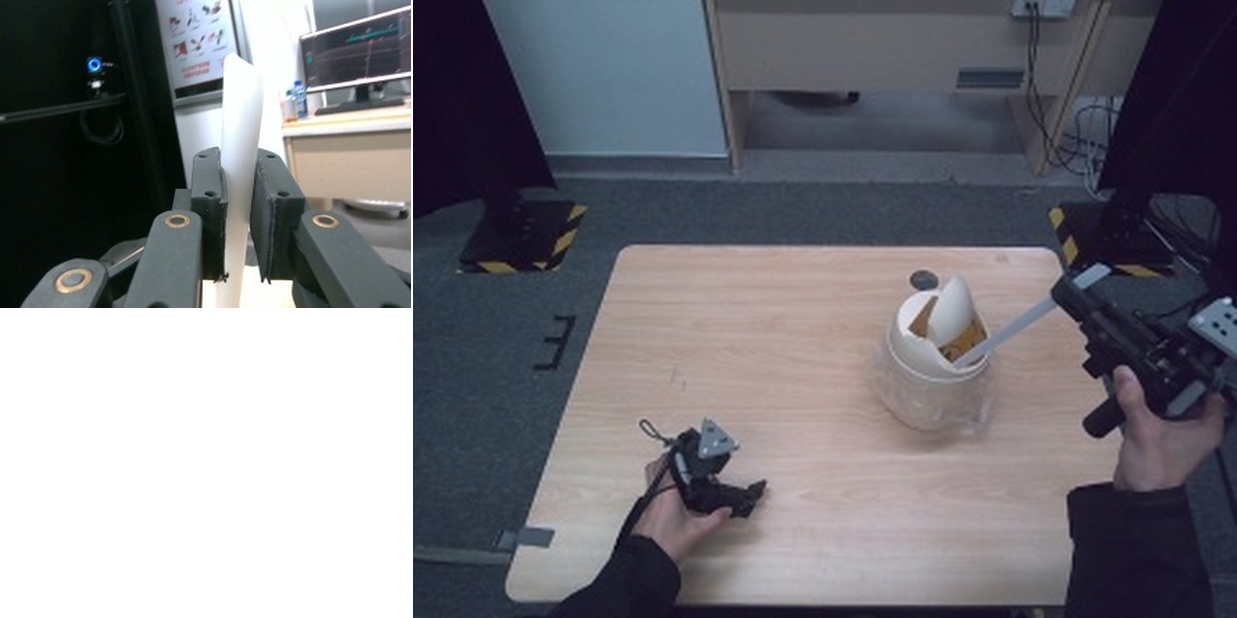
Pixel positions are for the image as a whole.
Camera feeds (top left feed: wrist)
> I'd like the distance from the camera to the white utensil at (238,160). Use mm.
Roughly 93 mm.
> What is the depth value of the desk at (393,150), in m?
Somewhere near 1.280 m.
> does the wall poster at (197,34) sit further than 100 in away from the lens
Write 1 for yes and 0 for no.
0
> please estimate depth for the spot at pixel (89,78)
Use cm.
About 158.6 cm.
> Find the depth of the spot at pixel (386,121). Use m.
Estimated at 1.246 m.
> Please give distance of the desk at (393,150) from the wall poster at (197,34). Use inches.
Best guess: 44.8 in.
